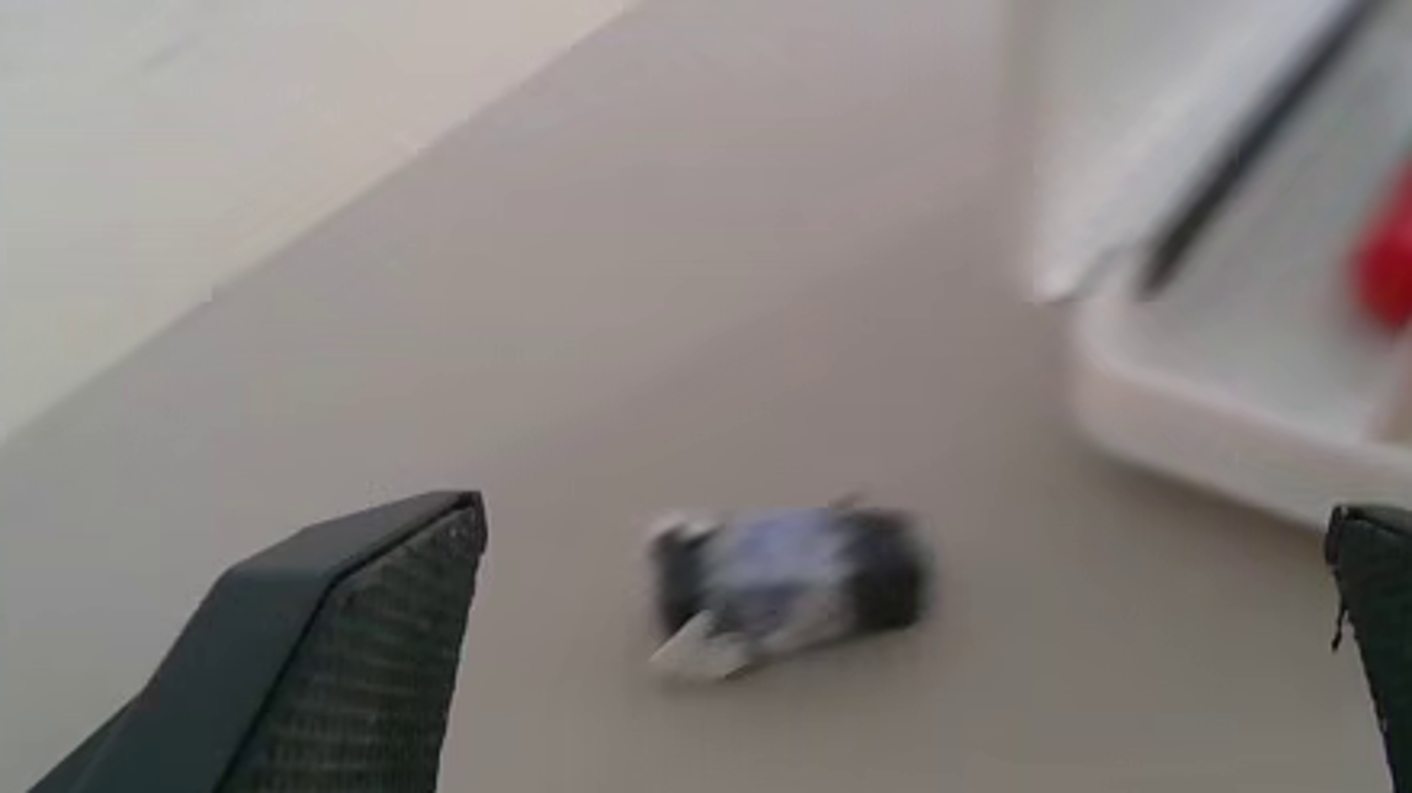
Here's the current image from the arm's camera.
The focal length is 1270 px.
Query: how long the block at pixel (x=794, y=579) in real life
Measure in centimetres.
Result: 4.1 centimetres
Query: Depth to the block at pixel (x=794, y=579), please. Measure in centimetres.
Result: 18.3 centimetres
